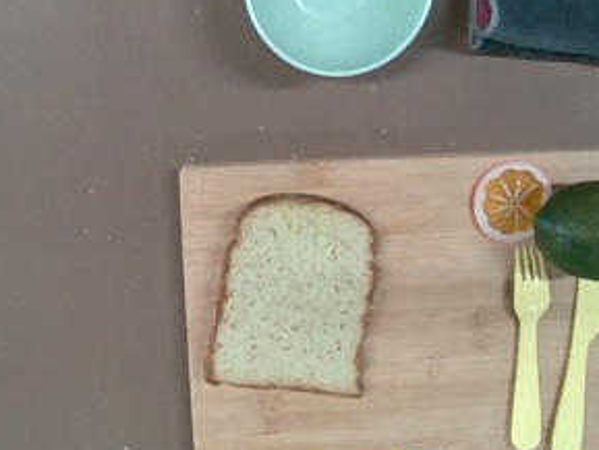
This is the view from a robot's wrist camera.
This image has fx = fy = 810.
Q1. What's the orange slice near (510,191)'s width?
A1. 4.7 cm

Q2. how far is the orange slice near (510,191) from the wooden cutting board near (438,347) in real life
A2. 12.5 cm

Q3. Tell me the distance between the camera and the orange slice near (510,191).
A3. 55.9 cm

